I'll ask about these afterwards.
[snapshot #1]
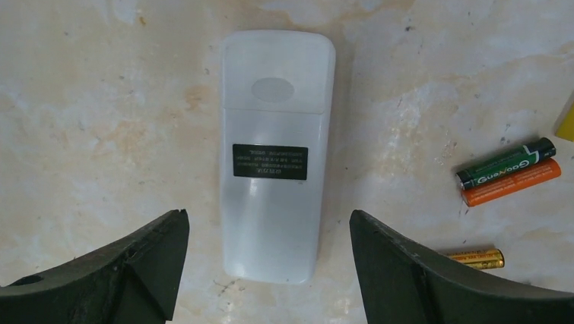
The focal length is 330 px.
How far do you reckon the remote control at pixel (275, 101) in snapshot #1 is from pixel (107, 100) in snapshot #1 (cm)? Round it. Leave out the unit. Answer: 10
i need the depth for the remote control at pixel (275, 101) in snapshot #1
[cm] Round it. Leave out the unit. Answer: 15
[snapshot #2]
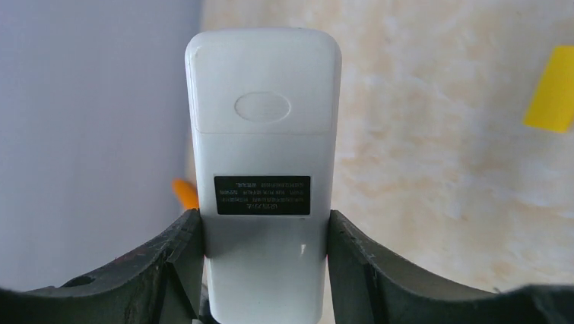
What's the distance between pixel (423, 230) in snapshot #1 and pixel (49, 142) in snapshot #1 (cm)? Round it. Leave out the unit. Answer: 22
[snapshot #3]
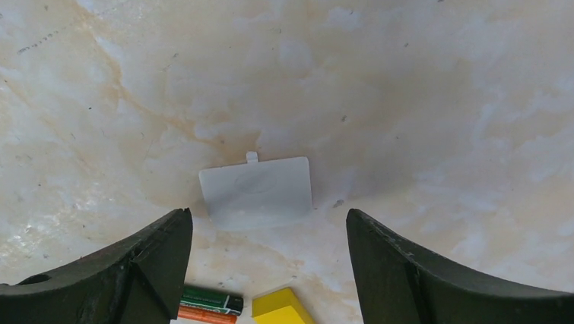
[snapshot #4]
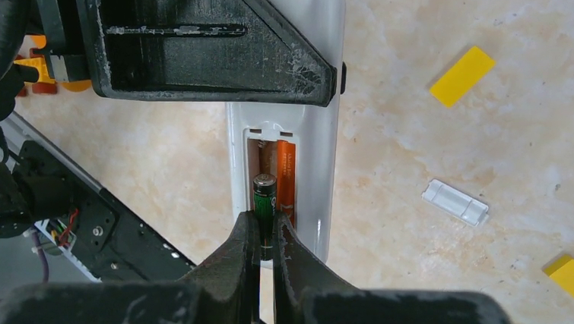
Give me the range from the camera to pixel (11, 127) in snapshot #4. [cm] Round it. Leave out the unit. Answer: 49
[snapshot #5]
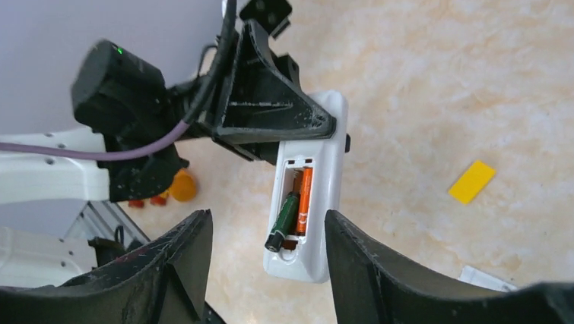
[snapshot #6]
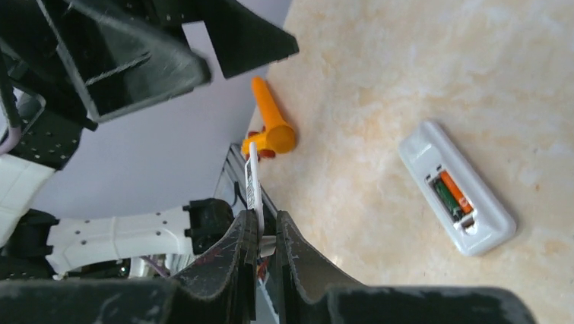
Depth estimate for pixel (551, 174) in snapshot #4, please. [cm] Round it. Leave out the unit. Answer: 30
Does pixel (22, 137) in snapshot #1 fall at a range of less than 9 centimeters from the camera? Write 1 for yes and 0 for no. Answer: 0
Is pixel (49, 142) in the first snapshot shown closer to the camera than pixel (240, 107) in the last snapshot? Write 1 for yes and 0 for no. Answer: 1
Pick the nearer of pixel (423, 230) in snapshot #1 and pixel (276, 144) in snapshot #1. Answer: pixel (276, 144) in snapshot #1
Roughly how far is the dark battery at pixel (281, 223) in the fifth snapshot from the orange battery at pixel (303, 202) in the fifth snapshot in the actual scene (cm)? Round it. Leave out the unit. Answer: 2
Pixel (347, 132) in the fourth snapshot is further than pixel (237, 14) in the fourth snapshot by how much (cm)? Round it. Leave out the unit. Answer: 24
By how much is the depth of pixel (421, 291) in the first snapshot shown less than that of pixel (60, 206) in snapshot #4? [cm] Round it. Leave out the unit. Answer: 36
